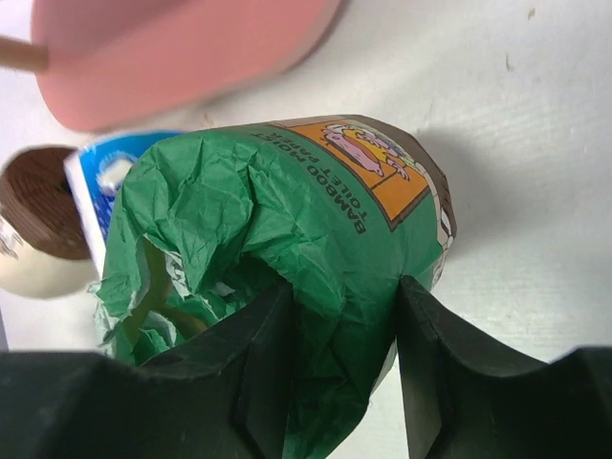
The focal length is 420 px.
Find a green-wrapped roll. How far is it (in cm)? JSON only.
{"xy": [299, 200], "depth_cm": 11.4}
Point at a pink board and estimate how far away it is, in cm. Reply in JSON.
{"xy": [150, 54], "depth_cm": 35.2}
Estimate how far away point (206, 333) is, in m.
0.090
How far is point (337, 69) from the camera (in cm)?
29.7
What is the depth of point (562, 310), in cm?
24.2
